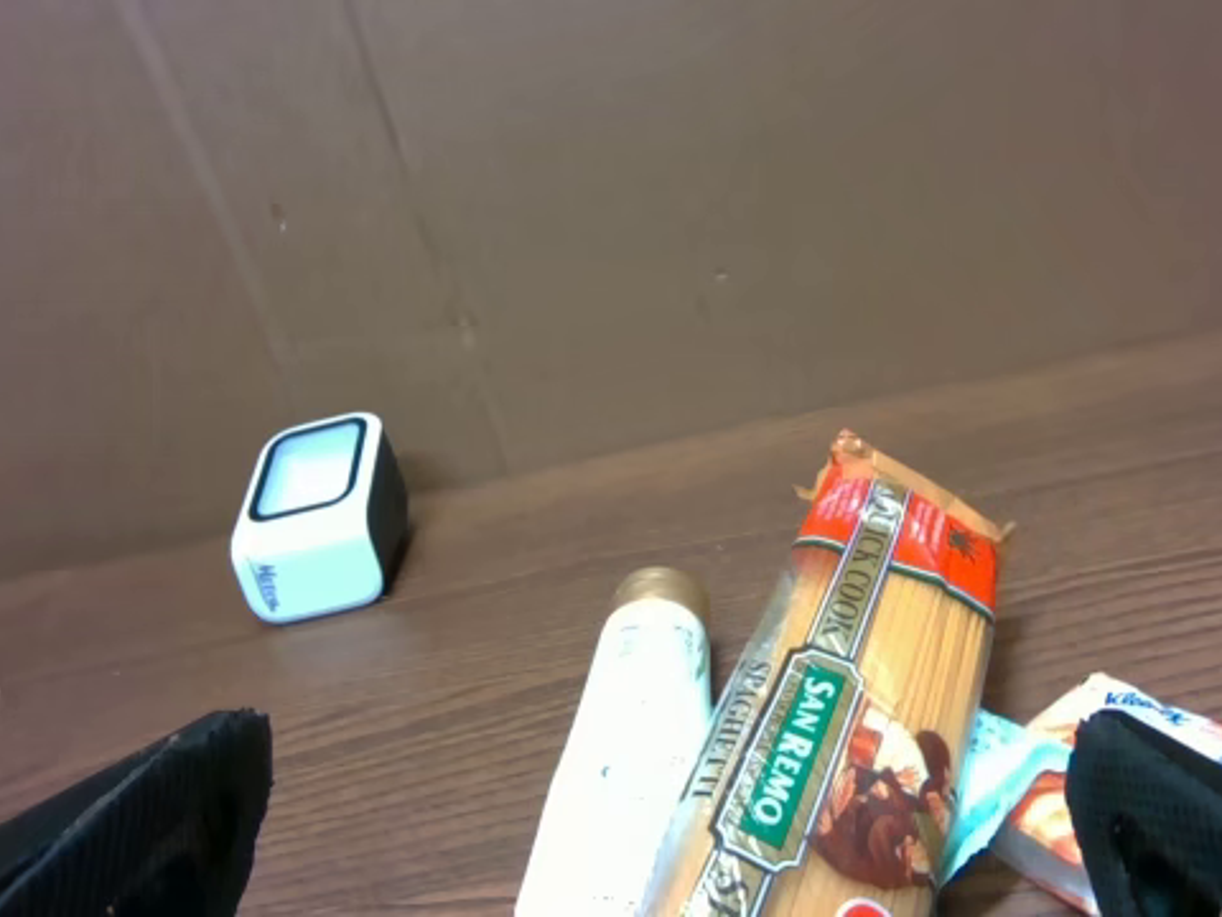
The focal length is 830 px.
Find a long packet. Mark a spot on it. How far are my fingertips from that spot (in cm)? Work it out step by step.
Where the fingertips would meet: at (660, 758), depth ≈ 9.5 cm
Long packet: at (818, 801), depth ≈ 23.6 cm
Ahead = object depth − fingertip depth = 23.6 − 9.5 = 14.1 cm
Right of the fingertips ≈ 4.5 cm
Down from the fingertips ≈ 6.5 cm
Distance = √(ahead² + right² + down²) = √(14.1² + 4.5² + 6.5²) = 16.2 cm
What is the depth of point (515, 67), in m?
0.53
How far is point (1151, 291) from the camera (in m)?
0.58
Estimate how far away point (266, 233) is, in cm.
58.6
